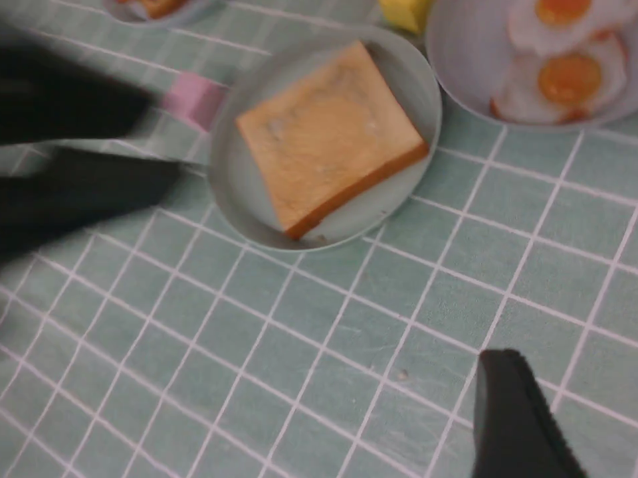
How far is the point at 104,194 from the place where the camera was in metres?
0.201

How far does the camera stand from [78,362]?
0.491m

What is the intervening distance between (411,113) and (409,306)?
0.146m

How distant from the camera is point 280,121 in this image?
0.458 m

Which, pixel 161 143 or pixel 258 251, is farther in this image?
pixel 161 143

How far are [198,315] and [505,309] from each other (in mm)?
226

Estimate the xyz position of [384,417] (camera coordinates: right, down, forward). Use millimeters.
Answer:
(40, 110, 368)

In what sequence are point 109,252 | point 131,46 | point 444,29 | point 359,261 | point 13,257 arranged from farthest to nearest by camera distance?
1. point 131,46
2. point 109,252
3. point 444,29
4. point 359,261
5. point 13,257

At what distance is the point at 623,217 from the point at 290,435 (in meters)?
0.247

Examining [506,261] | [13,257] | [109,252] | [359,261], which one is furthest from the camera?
[109,252]

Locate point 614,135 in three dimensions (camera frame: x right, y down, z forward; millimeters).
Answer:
(187, -65, 374)

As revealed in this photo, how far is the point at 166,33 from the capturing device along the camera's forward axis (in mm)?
598

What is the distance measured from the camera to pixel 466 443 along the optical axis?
342 mm

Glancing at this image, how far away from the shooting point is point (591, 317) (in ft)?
1.110

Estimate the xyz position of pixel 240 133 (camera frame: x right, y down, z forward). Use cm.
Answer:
(-6.3, -8.5, 49.3)

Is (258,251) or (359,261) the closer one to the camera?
(359,261)

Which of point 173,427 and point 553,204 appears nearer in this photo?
point 553,204

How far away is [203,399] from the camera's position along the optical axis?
42.9 cm

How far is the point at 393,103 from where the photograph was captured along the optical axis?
0.423 meters

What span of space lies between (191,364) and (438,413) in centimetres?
18.7

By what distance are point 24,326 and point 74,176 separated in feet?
1.259

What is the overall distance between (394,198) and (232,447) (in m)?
0.201

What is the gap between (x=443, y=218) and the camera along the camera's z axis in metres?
0.401
